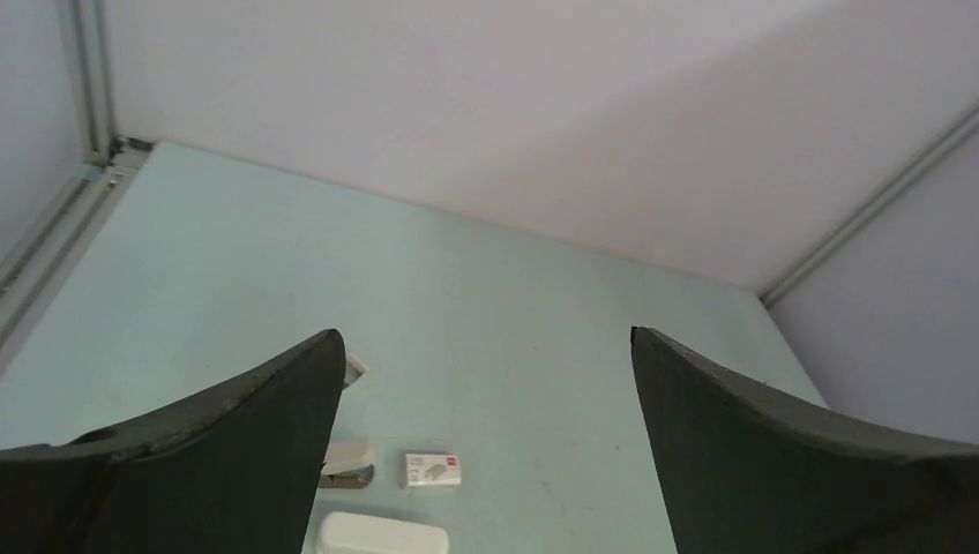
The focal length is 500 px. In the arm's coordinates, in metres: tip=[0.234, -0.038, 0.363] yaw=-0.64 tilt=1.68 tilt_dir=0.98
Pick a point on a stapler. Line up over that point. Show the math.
Stapler: pixel (348, 462)
Spot straight below the gripper: below the image
Gap right in the image ~ -0.002 m
Gap up in the image ~ 0.101 m
Image right, in the arm's axes = (cos(yaw), sin(yaw)) = (cos(-0.64), sin(-0.64)) = (0.802, -0.597)
Image up, in the arm's axes = (-sin(yaw), cos(yaw)) = (0.597, 0.802)
Move = gap right * image right + gap up * image up = -0.002 * (0.802, -0.597) + 0.101 * (0.597, 0.802) = (0.059, 0.082) m
Goal = tip + move = (0.234, -0.038) + (0.059, 0.082) = (0.293, 0.044) m
Distance to move = sqrt(0.059**2 + 0.082**2) = 0.101 m
Lined up before the move (within 0.02 m)? 0.101 >= 0.02, so no
